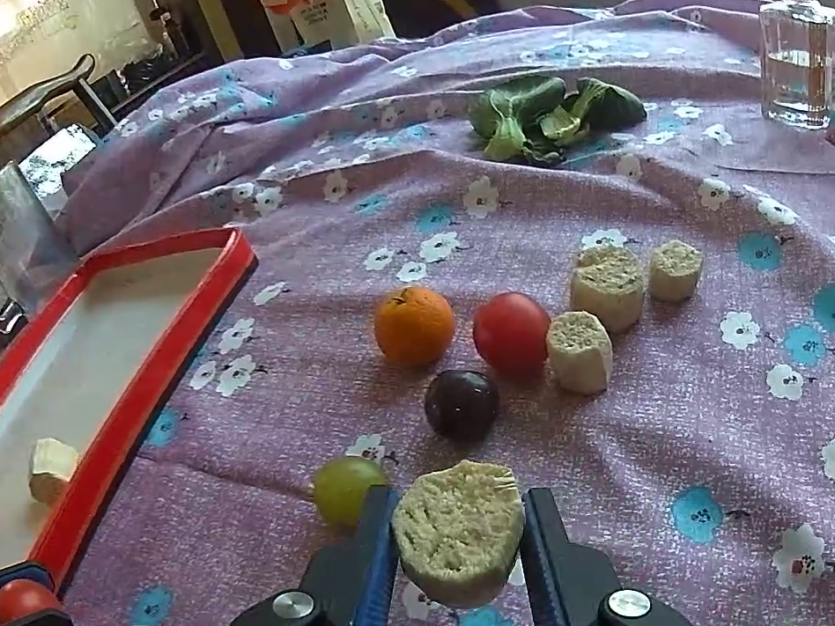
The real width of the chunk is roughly 1 inch.
